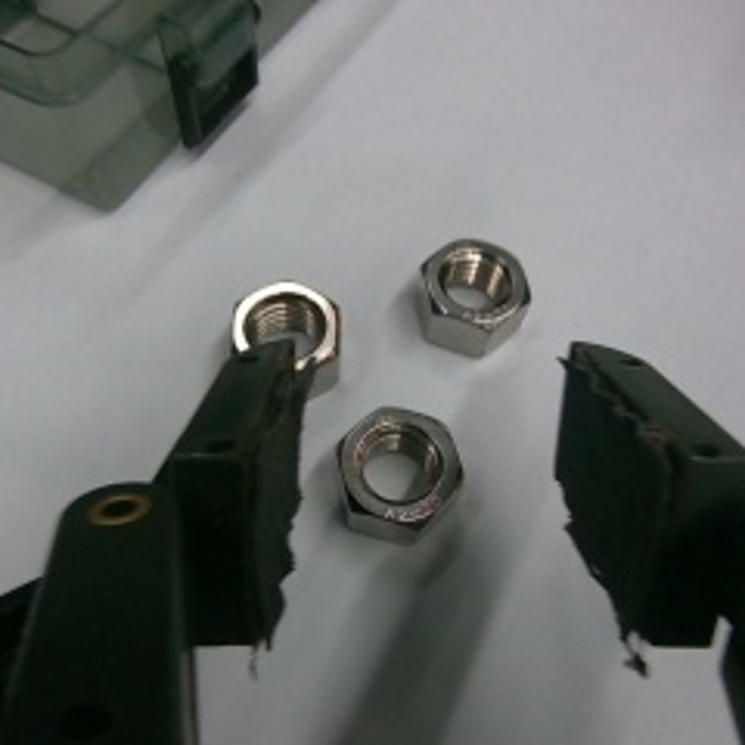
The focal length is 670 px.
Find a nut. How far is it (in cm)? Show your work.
Location: (473, 265)
Edge pixels: (459, 352), (486, 244)
Apparent size = √((486 − 459)² + (352 − 244)²) = 111 px
Real size ≈ 2.3 cm
Depth = focal length × real size / apparent size = 670 × 2.3 / 111 = 13.9 cm
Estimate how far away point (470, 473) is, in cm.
12.9
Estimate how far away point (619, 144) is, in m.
0.17
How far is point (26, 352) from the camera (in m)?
0.14
